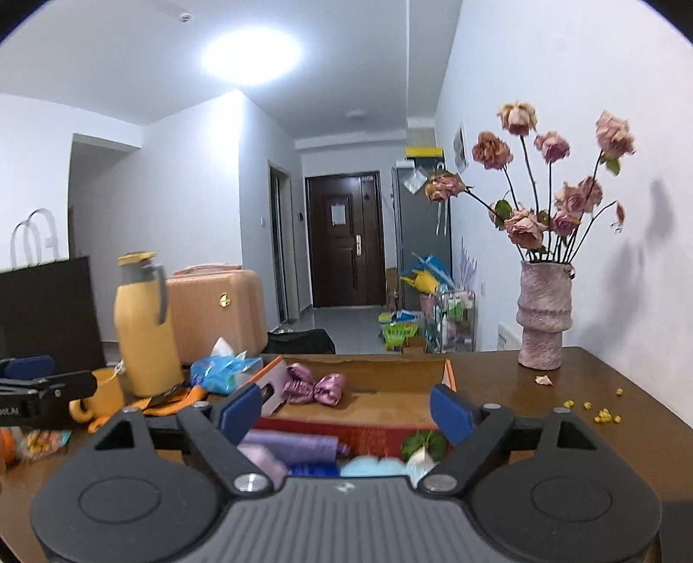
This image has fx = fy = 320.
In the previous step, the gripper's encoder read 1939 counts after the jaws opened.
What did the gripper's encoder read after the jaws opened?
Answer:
1939 counts
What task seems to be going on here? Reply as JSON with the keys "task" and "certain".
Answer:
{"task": "possibly sorting or packing items on the table using the open box", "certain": false}
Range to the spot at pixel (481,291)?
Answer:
~192 centimetres
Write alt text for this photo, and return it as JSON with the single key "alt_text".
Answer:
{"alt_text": "A robotic gripper facing a cluttered brown table with an open box, a yellow jug and a vase of dried-looking pink flowers, with a dark door in the background"}
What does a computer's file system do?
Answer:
It organises how files are stored, named and found on a storage device.
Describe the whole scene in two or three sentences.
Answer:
A dark brown table in a white-walled room holds an open box, a yellow jug, a peach-coloured case, a vase of faded pink flowers and various small items. A black and grey gripper with blue parts is in the foreground. Behind the table, a hallway leads to a dark brown door, with shelving and household clutter on the right.
